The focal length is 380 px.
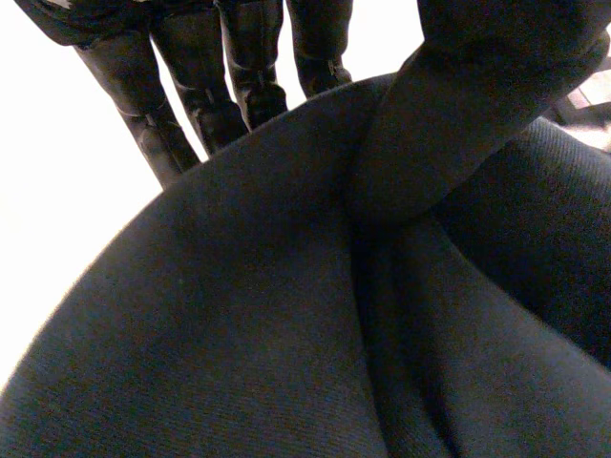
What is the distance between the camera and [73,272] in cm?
52.7

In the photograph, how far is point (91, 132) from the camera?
561mm

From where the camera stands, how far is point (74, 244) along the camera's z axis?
531mm

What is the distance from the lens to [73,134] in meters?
0.545

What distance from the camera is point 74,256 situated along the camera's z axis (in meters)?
0.530
